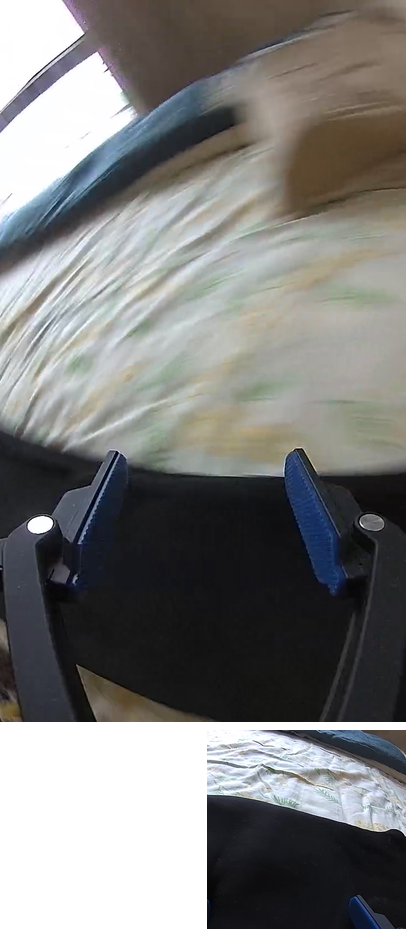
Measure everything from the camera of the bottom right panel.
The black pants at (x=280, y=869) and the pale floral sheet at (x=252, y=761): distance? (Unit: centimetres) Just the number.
27
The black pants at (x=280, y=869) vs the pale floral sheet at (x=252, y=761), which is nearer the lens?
black pants
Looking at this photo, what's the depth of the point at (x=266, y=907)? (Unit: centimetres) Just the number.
10
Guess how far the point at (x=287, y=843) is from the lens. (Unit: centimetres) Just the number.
14
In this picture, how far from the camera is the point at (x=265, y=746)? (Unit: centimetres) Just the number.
42
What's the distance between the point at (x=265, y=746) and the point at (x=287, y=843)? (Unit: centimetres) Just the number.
38
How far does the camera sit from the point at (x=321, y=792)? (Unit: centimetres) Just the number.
30
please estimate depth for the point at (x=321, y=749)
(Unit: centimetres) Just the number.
58
